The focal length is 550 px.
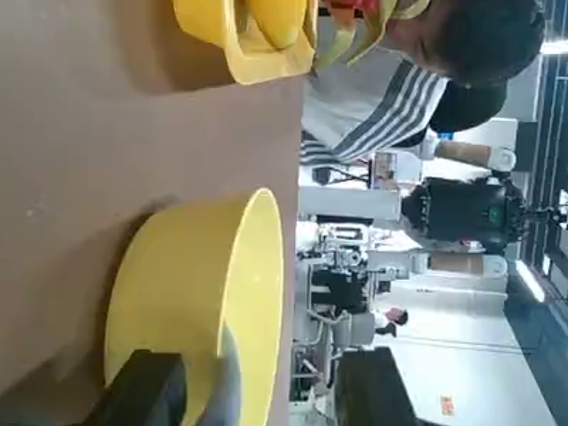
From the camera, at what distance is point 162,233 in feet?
0.68

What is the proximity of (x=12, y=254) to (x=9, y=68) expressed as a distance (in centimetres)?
4.9

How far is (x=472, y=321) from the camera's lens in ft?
23.67

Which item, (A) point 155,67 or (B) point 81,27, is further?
(A) point 155,67

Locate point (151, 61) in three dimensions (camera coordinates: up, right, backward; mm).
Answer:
(61, -54, -222)

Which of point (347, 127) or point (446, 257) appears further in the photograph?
point (446, 257)

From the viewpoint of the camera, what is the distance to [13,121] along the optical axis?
0.471 ft

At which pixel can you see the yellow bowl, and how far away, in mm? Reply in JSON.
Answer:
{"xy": [189, 320], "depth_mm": 180}

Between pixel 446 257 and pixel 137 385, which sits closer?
pixel 137 385

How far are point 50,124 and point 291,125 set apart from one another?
0.41 m

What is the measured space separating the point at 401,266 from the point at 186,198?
205.3 centimetres

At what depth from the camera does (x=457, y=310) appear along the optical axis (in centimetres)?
733.3

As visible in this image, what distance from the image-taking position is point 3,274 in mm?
145

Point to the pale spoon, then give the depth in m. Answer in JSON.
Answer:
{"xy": [213, 419], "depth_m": 0.143}

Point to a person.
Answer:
[409,63]

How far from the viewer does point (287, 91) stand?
51.9 centimetres

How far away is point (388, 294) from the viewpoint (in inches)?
301.86

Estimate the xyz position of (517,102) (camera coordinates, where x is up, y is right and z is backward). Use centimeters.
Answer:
(136.9, 289.8, -667.5)

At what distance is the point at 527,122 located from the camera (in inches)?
263.14

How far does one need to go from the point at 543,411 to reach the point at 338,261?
5356 mm
